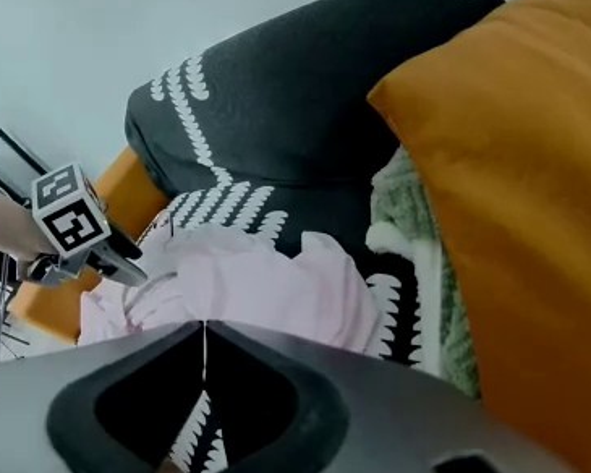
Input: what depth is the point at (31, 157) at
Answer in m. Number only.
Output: 1.007
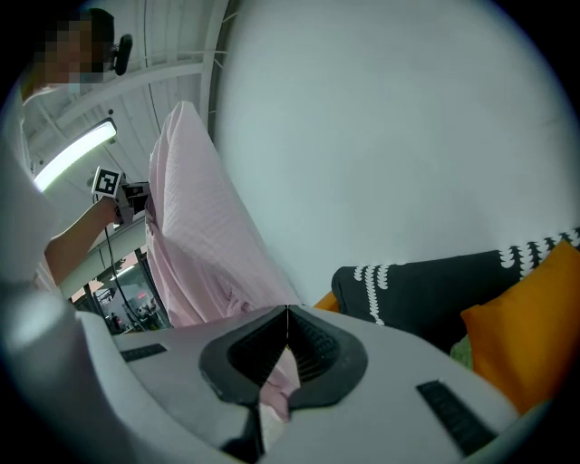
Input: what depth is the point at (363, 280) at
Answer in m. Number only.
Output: 0.560
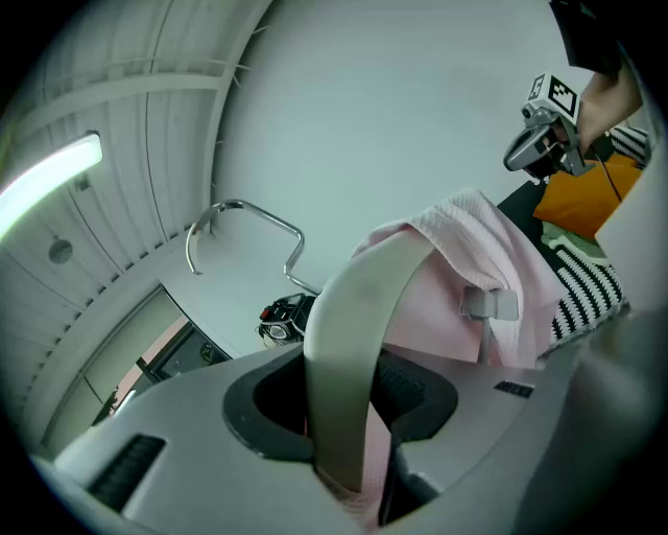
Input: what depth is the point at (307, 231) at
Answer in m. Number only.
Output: 1.334
